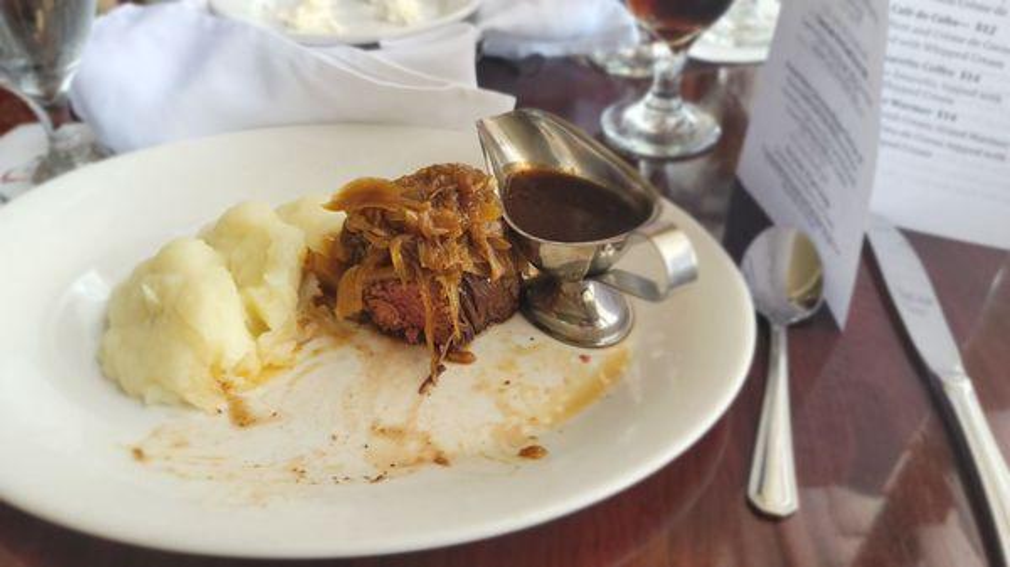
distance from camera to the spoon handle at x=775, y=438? 45.1 centimeters.
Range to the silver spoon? 50.9 centimeters.
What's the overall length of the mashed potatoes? 10.5 centimeters.
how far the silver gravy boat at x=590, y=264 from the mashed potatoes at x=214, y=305 14.8 centimeters.
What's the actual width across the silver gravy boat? 5.9 centimeters.
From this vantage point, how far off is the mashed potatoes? 47.3 centimeters.
